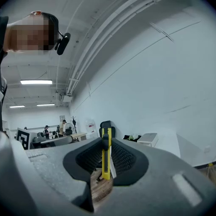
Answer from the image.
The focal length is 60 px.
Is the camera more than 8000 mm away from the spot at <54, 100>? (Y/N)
N

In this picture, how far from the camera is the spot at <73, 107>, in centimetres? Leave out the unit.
383.9

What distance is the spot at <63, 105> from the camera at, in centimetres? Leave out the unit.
447.3

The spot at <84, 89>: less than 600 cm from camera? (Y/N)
Y

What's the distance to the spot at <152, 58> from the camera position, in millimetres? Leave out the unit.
736

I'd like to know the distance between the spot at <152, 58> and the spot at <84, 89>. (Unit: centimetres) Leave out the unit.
240.1

